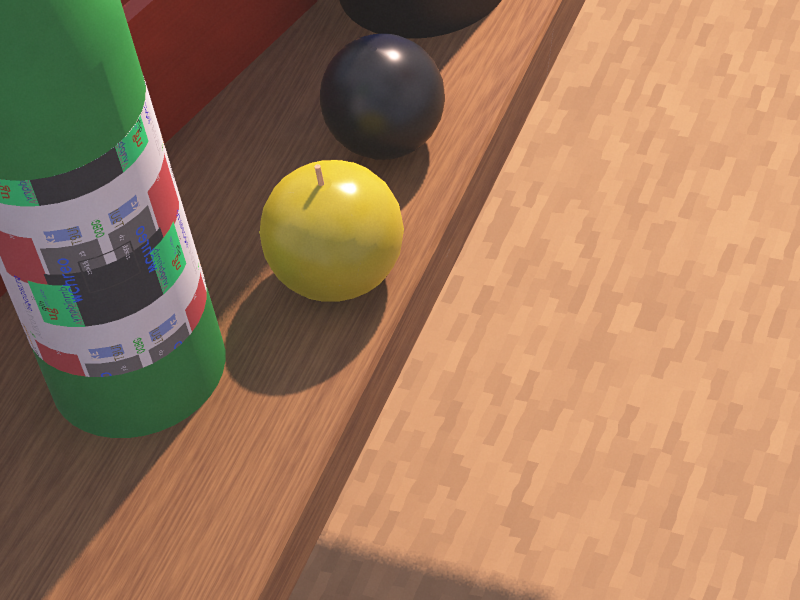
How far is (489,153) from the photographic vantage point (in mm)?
889

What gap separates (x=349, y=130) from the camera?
854 mm

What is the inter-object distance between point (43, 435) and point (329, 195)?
0.156 meters

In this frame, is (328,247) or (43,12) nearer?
(43,12)

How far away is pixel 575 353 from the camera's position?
168.1cm

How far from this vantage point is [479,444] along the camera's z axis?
162.8 centimetres

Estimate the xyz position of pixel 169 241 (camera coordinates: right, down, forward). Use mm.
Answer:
(-89, -23, 740)

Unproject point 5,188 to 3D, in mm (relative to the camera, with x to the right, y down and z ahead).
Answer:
(-141, -40, 689)

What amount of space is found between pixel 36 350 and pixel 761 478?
0.917 metres

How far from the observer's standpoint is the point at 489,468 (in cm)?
161.0

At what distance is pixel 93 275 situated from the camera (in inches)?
28.43

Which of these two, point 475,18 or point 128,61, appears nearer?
point 128,61

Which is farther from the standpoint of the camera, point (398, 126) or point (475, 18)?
point (475, 18)

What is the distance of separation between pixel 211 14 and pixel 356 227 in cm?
16.8

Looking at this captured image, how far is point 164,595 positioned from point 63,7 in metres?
0.231

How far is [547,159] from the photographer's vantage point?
1.847 metres

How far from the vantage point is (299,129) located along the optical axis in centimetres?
90.6

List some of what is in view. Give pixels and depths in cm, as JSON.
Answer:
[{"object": "ball", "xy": [382, 96], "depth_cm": 84.3}]
